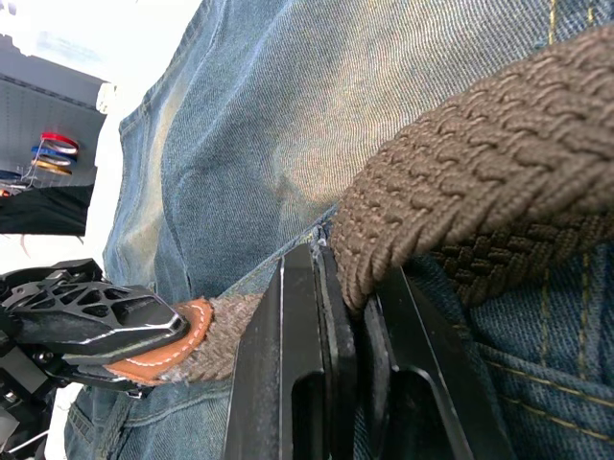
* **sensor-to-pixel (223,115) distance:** 178mm
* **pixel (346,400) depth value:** 60mm
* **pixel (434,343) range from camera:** 60mm
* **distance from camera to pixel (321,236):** 103mm
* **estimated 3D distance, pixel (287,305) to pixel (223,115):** 136mm
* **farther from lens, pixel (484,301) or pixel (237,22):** pixel (237,22)
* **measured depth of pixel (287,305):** 65mm
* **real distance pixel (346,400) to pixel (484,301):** 43mm
